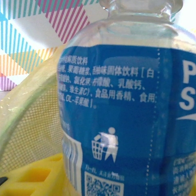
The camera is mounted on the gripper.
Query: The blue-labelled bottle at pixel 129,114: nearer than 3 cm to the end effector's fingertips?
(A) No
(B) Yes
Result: A
